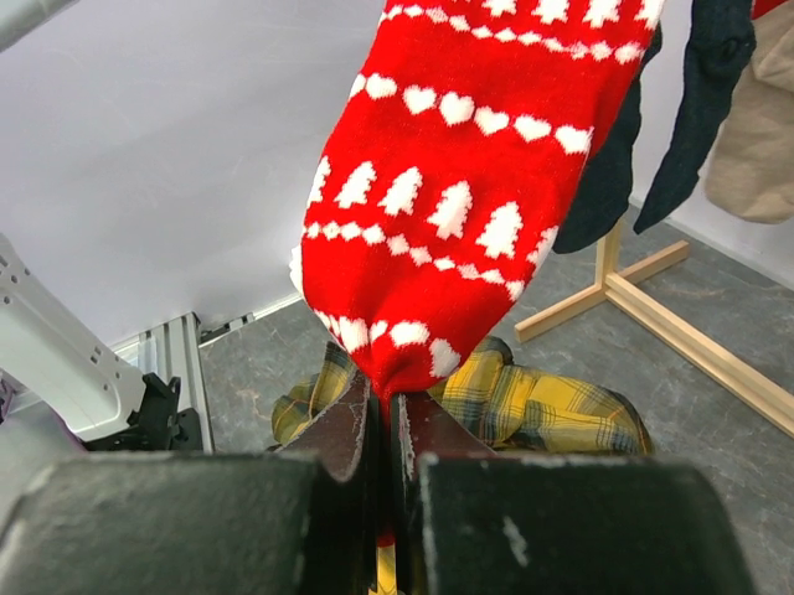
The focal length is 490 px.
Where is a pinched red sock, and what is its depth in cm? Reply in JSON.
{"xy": [484, 99], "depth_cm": 12.7}
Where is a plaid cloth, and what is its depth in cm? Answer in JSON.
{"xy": [516, 408], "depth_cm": 39.4}
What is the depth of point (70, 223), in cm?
64.9
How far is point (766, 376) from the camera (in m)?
0.505
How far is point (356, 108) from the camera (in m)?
0.131
